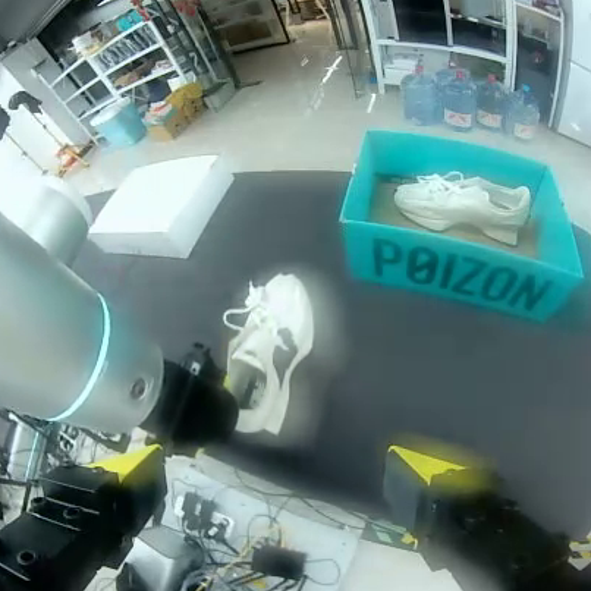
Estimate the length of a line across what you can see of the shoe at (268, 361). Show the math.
True size ≈ 25.9 cm
Edges: (268, 282), (268, 431)
Apparent size = 431 - 282 = 149 px
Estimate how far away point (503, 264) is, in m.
0.357
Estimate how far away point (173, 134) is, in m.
2.590
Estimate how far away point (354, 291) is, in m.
0.559
